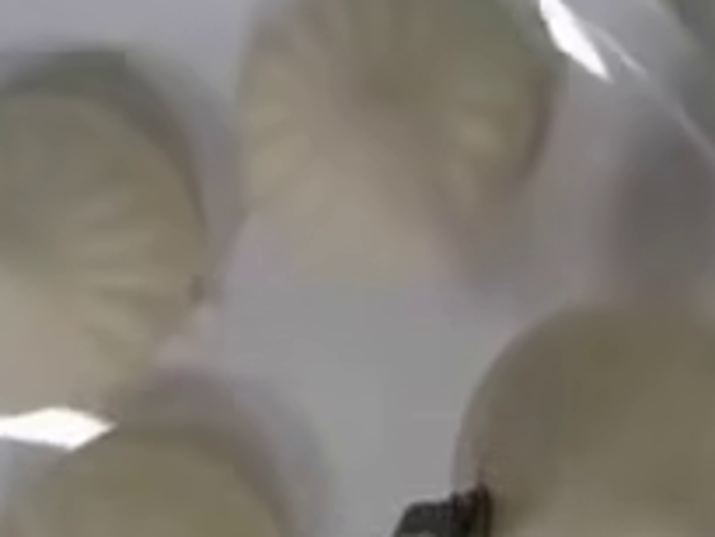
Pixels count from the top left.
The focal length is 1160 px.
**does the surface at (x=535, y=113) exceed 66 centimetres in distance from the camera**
no

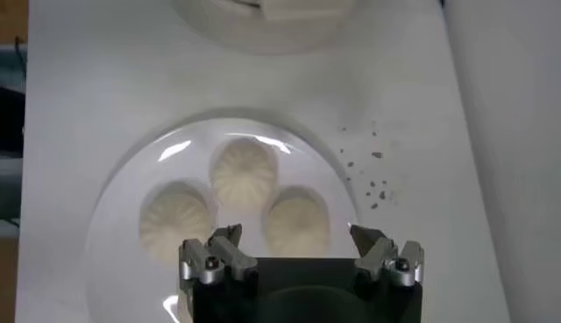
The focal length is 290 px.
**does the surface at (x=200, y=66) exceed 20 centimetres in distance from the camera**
yes

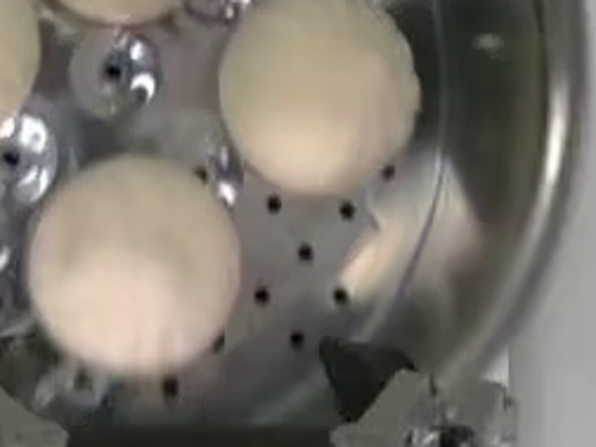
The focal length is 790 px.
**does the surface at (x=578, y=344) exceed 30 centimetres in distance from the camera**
yes

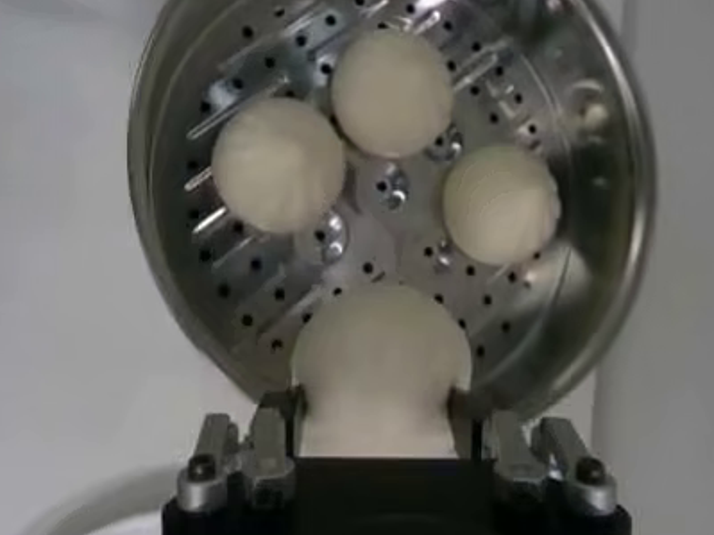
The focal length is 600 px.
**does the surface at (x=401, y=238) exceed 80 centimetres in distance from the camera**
no

